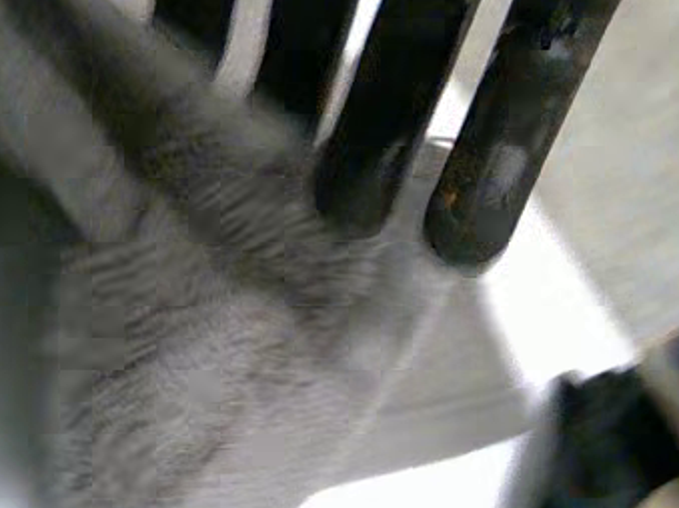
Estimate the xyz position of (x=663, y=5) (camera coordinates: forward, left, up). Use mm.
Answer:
(616, -232, 181)

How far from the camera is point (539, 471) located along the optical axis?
1.262ft

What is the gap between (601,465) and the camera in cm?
30.5

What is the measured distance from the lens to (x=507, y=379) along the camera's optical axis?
42.2cm

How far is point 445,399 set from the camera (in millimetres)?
347

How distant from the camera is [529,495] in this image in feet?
1.173

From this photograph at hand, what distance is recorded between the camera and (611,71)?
0.636 metres

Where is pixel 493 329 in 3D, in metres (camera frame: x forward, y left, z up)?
(0.445, -0.082, -0.041)

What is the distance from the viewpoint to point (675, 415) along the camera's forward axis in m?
0.288

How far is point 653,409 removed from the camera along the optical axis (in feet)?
1.120

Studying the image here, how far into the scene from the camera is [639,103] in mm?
635

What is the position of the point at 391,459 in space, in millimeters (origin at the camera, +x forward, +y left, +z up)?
(285, -18, -73)
